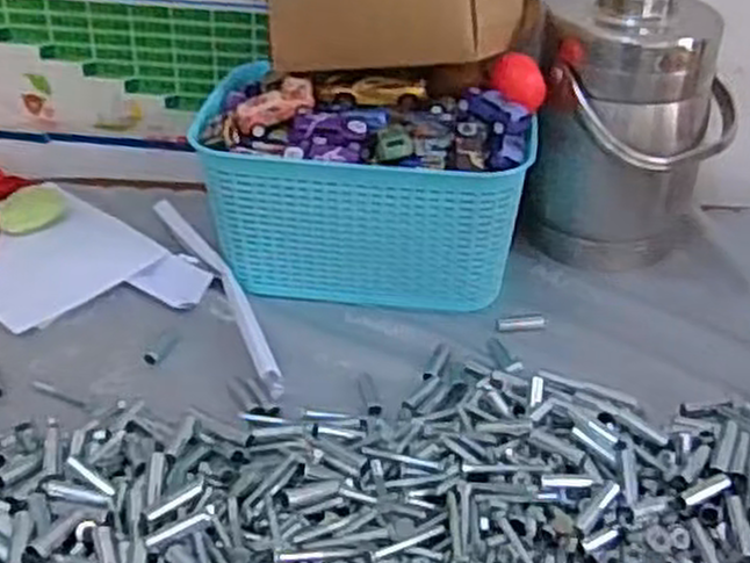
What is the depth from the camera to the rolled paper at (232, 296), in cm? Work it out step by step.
Opposite edges: (163, 199), (282, 390)
Actual size across the view ≈ 19.1 cm
Size in pixels = √((282 − 163)² + (390 − 199)²) = 225 px
Focal length ≈ 920 px
Depth = focal length × actual size ÷ size in pixels = 920 × 19.1 ÷ 225 = 78.1 cm
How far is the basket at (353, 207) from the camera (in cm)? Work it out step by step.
Opposite edges: (186, 135), (519, 209)
Actual size across the view ≈ 29.3 cm
Size in pixels = √((519 − 186)² + (209 − 135)²) = 341 px
Depth = focal length × actual size ÷ size in pixels = 920 × 29.3 ÷ 341 = 79.0 cm
